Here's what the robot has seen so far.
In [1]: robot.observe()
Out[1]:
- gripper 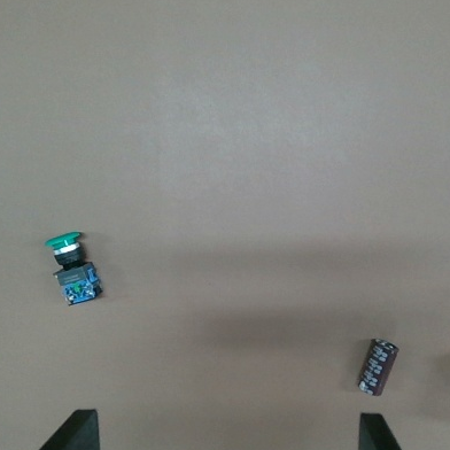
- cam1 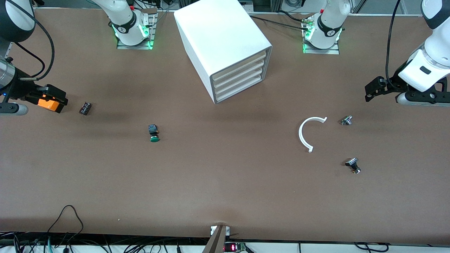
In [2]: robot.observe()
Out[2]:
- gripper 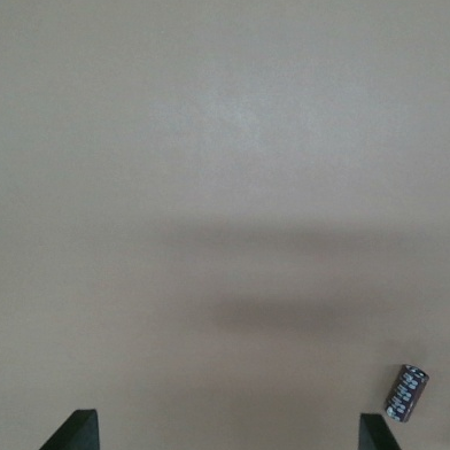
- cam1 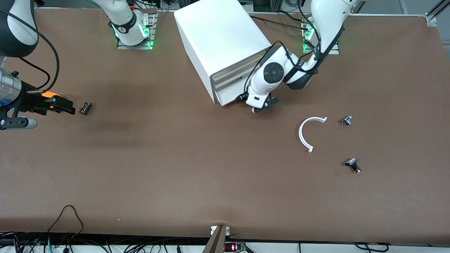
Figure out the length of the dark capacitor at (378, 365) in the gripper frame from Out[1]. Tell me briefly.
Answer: 6.5cm, roughly.
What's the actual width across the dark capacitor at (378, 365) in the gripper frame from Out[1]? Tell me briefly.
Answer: Looks like 3.2cm.
